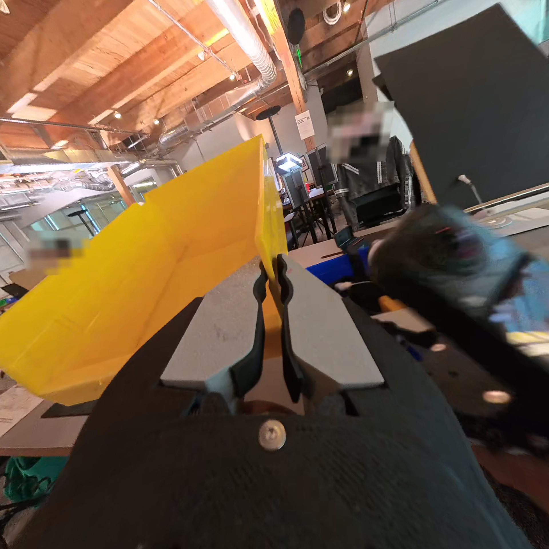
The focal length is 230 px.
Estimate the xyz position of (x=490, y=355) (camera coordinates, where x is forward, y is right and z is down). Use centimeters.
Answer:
(8.2, 7.6, 2.9)

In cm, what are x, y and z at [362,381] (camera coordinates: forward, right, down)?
(6.5, 2.5, 3.0)

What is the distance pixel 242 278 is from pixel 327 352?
51mm

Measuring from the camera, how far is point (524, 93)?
0.474 m

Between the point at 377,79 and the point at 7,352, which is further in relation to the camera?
the point at 377,79

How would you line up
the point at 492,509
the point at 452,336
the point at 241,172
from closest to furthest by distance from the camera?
the point at 492,509, the point at 452,336, the point at 241,172

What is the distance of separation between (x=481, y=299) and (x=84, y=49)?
4350 millimetres

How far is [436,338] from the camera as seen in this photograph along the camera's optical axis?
0.167 meters

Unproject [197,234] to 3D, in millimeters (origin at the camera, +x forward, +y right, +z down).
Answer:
(380, -127, -66)

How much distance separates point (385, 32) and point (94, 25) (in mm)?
5581

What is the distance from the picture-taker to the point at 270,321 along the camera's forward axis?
0.140 meters

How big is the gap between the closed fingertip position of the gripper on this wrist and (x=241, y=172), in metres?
0.228

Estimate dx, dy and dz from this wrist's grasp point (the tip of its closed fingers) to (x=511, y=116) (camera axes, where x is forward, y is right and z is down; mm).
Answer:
(321, 487, -309)

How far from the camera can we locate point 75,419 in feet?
1.614

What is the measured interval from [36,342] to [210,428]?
202 millimetres

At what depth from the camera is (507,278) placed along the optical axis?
0.255 ft

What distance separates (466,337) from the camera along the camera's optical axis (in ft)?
0.277

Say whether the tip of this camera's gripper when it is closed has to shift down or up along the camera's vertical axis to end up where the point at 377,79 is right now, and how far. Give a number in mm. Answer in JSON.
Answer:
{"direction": "up", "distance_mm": 497}

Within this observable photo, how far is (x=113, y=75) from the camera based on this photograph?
12.490 ft

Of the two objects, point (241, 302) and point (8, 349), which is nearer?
point (241, 302)

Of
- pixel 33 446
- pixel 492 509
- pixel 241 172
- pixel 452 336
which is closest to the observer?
pixel 492 509

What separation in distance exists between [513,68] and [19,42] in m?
4.757

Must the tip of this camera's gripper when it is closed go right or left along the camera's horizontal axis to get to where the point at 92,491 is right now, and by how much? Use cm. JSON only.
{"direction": "left", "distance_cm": 3.3}

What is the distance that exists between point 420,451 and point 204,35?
4.953 meters

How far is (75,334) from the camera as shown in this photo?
0.639 ft

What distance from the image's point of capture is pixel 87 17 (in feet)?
8.171

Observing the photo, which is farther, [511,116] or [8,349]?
[511,116]
